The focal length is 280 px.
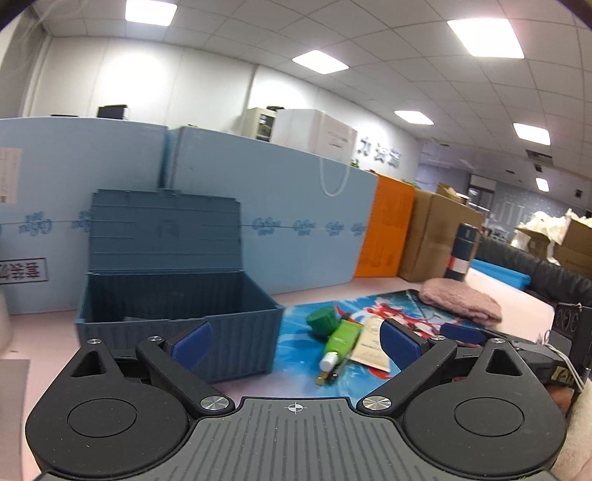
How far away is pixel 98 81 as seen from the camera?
2370 mm

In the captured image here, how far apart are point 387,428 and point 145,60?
4244 mm

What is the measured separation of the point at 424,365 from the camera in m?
0.077

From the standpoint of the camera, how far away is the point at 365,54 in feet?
8.452

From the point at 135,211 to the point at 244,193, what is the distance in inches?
6.78

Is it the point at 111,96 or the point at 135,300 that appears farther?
the point at 111,96

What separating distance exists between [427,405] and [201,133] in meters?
0.385

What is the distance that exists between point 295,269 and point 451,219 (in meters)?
0.567

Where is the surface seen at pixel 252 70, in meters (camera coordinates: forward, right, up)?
(3.466, -0.679, 2.810)

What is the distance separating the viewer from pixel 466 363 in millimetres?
83

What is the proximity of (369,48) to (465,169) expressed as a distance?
13.927ft

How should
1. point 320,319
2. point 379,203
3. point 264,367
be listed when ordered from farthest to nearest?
point 379,203, point 320,319, point 264,367

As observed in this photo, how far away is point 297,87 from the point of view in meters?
3.940

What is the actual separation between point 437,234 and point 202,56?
398.9 centimetres

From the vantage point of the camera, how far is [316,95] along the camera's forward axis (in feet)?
13.653

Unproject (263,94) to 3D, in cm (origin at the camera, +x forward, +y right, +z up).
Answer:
(370.5, -51.2, 247.8)

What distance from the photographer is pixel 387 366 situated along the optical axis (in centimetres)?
35.5

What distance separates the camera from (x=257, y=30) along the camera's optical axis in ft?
7.791

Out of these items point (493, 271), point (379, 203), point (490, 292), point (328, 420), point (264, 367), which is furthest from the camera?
point (493, 271)

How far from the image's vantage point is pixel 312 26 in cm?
215.5

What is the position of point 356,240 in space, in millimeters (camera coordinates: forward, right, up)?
(637, 140, 35)

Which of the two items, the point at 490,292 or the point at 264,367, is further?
the point at 490,292

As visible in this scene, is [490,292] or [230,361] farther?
[490,292]
